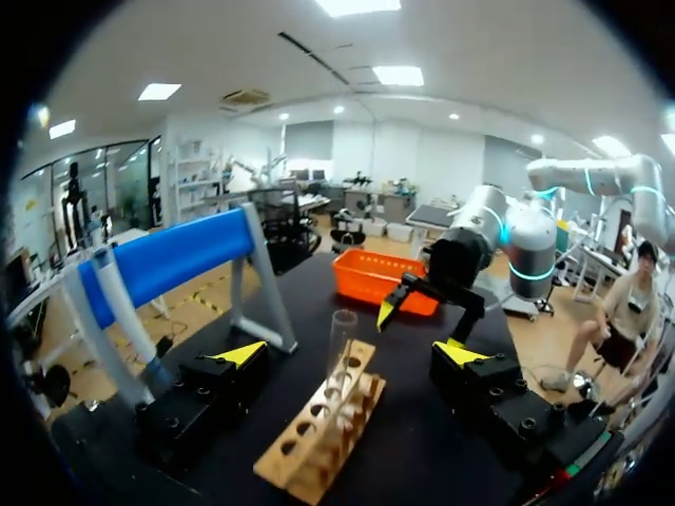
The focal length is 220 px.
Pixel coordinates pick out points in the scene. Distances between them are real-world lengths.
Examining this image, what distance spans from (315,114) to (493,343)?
540.7 cm

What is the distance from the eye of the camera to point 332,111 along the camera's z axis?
4.035m

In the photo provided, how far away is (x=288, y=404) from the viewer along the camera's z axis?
0.292m

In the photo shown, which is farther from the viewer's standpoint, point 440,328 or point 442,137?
point 442,137

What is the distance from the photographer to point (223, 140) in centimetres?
389.6

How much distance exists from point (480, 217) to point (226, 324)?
0.560 m

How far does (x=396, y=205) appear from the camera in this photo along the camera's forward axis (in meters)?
3.805

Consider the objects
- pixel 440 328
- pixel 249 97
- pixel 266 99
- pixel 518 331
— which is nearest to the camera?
pixel 440 328

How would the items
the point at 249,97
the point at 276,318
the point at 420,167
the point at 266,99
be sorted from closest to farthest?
the point at 276,318 < the point at 249,97 < the point at 266,99 < the point at 420,167

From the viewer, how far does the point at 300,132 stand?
5297 millimetres

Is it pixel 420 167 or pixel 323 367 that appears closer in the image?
pixel 323 367

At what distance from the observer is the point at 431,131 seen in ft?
13.681

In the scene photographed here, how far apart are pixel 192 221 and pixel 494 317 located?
0.718 m

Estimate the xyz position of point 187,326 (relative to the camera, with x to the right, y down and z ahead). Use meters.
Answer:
(-1.269, 0.489, 1.376)

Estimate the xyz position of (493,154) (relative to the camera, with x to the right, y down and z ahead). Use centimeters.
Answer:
(329.5, -250.8, 388.9)

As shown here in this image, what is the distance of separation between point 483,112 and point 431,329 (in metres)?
4.024

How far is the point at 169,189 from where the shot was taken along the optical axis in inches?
125.39

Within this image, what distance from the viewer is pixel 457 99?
2604 millimetres

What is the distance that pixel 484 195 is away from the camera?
36.4 centimetres

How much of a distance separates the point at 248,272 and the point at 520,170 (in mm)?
5782

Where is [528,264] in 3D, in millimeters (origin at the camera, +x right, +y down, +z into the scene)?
(319, 0, 303)

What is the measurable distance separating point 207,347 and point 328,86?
396.0cm
